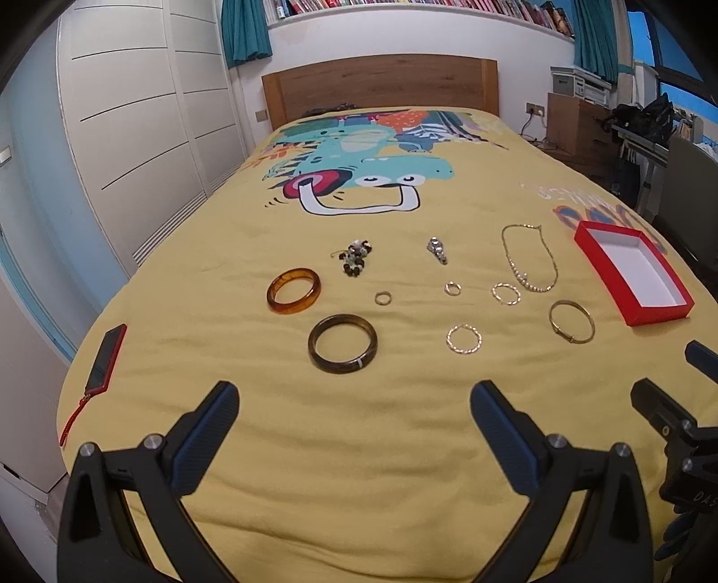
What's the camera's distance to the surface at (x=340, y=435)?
22.4cm or so.
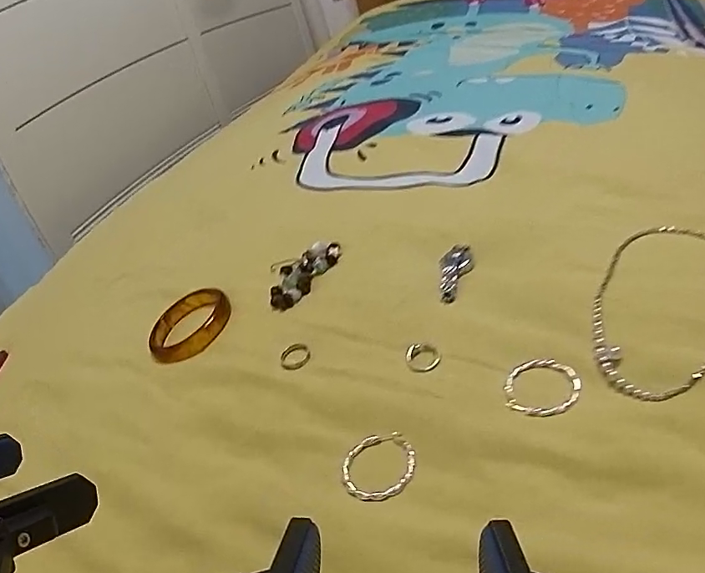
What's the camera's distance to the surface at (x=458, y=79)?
79.7cm or so.
